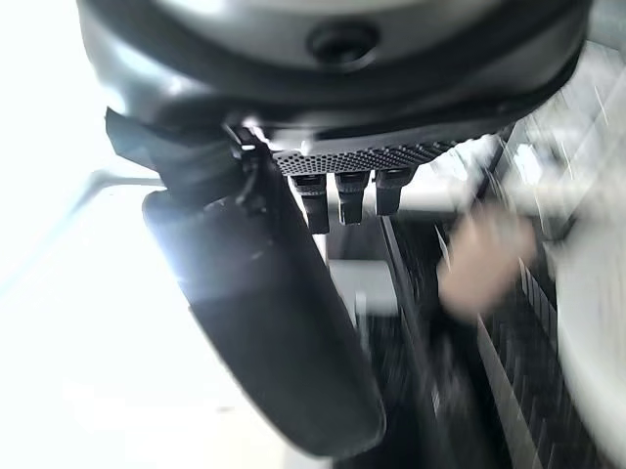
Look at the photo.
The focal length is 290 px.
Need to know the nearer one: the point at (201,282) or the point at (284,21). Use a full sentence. When the point at (201,282) and the point at (284,21) are compared by distance to the camera, the closer is the point at (284,21).
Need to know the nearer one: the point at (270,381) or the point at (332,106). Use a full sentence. When the point at (270,381) and the point at (332,106) are compared by distance to the camera, the closer is the point at (332,106).
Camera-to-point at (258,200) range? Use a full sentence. The point at (258,200) appears at a camera distance of 0.058 meters.
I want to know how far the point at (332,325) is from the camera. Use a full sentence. From where the picture was taken, the point at (332,325) is about 0.070 meters away.
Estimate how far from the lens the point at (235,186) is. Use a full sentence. Along the camera's viewing axis, the point at (235,186) is 0.056 meters out.
